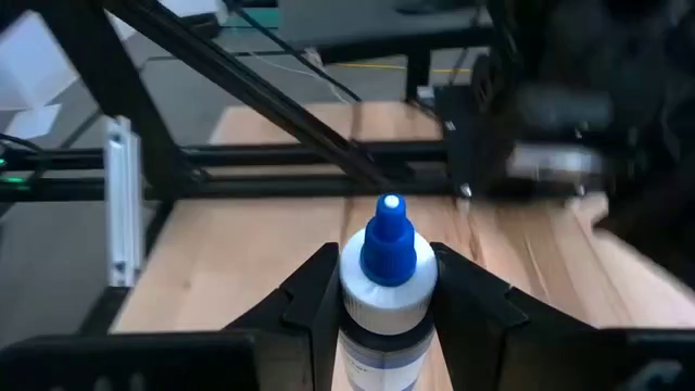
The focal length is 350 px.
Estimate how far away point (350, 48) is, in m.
0.551
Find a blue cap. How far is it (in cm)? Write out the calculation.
Location: (388, 244)
Edge pixels: (364, 240), (414, 240)
Apparent span = 414 - 364 = 50 px
Actual span ≈ 1.2 cm
Distance from the camera = focal length · actual span / apparent span = 350 · 1.2 / 50 = 8.4 cm
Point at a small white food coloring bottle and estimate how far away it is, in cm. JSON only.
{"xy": [382, 325], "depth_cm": 9.2}
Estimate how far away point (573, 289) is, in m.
0.285
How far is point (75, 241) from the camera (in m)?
0.354
